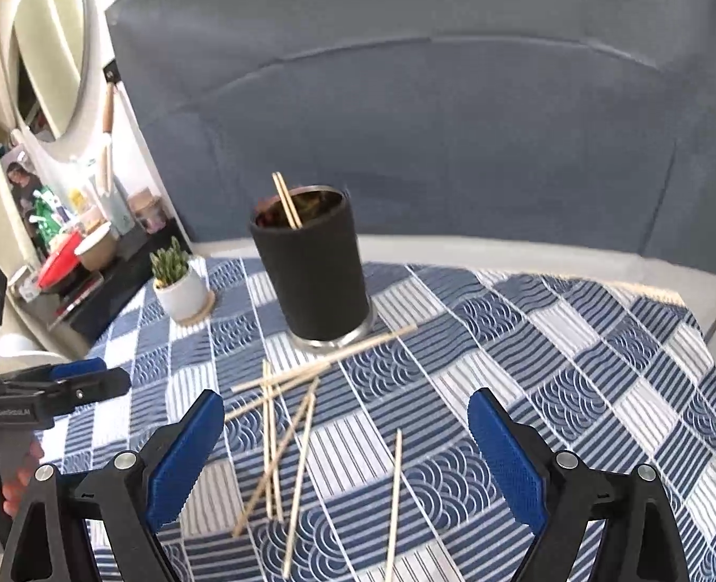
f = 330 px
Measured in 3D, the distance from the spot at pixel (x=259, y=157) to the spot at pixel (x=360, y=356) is 37 cm.
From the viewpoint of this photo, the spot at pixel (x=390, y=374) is 34 cm away.
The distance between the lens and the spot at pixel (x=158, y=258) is 41 cm.
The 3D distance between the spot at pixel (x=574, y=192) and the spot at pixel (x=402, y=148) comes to 26 cm.
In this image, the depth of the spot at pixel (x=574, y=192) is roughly 38 cm.
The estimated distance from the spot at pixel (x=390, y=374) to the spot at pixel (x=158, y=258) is 36 cm.
